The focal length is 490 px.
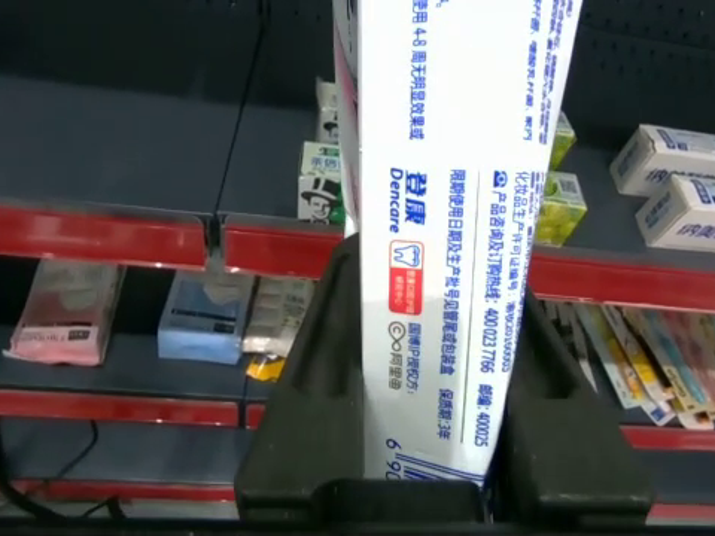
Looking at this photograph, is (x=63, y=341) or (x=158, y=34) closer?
(x=158, y=34)

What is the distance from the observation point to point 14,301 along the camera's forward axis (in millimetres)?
767

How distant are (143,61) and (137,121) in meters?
0.09

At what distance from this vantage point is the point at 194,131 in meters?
0.43

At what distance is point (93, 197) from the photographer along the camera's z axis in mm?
375

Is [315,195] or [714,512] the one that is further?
[714,512]

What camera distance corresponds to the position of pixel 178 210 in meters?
0.38

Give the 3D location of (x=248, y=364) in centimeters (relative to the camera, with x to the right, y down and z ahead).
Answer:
(-16.8, 14.7, 74.3)

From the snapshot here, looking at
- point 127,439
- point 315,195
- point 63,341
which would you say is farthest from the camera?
point 127,439

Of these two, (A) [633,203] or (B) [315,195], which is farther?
(A) [633,203]

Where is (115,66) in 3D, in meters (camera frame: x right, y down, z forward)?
(-0.235, -0.196, 0.476)

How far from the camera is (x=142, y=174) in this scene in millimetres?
395

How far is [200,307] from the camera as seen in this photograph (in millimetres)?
744

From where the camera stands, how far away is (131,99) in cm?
45.1

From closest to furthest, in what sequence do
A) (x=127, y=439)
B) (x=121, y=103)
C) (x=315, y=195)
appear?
(x=315, y=195), (x=121, y=103), (x=127, y=439)

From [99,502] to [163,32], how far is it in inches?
38.51

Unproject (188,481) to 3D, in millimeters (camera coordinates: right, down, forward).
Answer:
(-356, 450, 1027)

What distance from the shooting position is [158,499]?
1.06m

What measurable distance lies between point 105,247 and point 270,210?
0.13 meters

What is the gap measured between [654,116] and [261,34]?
0.45 metres

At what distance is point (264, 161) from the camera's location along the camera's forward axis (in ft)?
1.38

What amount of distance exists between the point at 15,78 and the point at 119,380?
1.420ft

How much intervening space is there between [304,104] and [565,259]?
0.28 m
